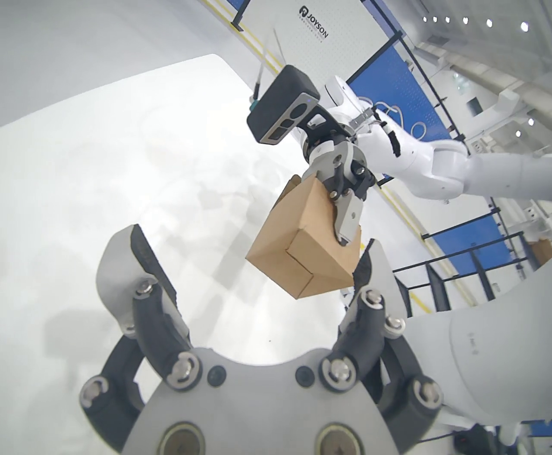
Q1. Give the pixel coordinates of the carton.
A1. (297, 233)

Q2. Quick one: depth of the surface at (448, 41)? Roughly is fine. Say it as you would aloud.
A2. Three hundred thirty centimetres

Q3. What's the distance from my viewpoint to the surface at (141, 172)? Roughly is fine. Say it as you would aloud.
A3. Twenty-eight centimetres

